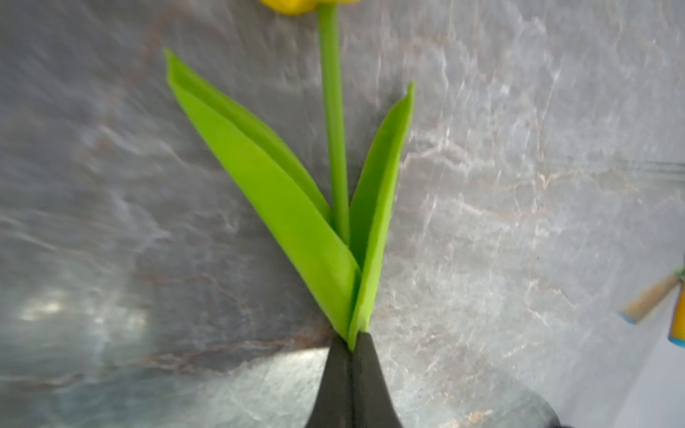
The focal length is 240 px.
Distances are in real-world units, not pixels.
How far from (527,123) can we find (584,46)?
0.173ft

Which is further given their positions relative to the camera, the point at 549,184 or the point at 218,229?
the point at 549,184

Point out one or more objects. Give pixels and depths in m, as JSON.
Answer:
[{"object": "yellow tulip", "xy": [334, 130], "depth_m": 0.078}]

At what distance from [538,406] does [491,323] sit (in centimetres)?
16.4

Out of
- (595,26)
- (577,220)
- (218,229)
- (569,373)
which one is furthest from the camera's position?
(569,373)

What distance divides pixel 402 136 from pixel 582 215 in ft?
0.582

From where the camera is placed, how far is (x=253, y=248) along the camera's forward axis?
3.03 inches

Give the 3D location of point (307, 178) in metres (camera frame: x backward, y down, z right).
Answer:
(-0.076, -0.010, -0.012)

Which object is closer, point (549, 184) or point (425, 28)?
point (425, 28)

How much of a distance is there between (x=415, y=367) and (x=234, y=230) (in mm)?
118

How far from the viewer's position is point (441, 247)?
11.6 cm

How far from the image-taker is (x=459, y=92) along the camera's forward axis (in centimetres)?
9.8

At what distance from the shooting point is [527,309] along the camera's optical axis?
0.562ft

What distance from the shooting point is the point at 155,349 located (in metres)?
0.071

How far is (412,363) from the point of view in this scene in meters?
0.128

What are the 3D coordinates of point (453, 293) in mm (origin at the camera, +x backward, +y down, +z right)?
(-129, 41, 58)

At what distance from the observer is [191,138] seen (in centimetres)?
6.3

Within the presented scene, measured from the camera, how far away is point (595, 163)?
16.3 cm
